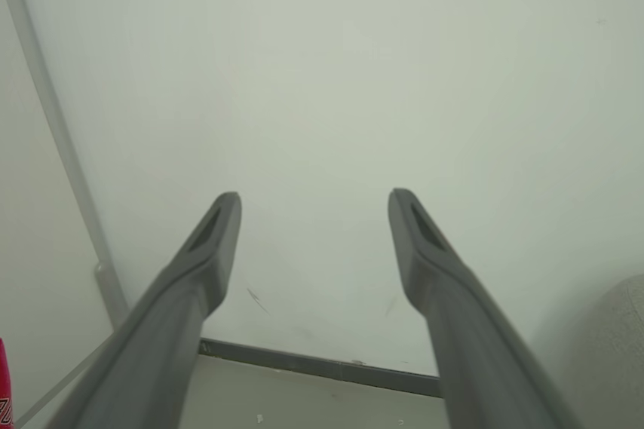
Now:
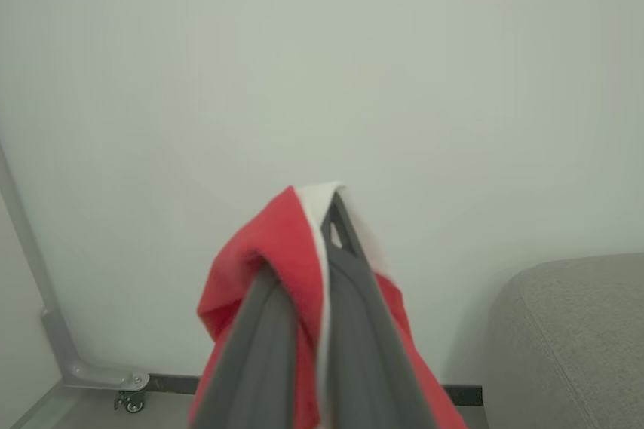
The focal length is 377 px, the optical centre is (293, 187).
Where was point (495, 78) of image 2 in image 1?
[631, 36]
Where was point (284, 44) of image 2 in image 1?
out of view
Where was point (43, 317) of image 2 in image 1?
[97, 273]
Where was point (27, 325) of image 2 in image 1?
[82, 279]
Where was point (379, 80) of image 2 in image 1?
[478, 35]
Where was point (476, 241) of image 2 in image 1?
[577, 236]
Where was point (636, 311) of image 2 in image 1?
out of view
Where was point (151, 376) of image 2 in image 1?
[199, 340]
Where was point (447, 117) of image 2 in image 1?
[560, 85]
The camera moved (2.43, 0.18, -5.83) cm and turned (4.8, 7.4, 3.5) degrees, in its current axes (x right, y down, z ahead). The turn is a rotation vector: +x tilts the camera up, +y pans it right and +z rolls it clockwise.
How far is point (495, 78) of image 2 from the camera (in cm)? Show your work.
In image 1: (631, 36)
Lens distortion: too large to triangulate
Depth ≈ 48.2 cm
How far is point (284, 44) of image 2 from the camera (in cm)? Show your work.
In image 1: out of view, so can't triangulate
Depth ≈ 53.5 cm
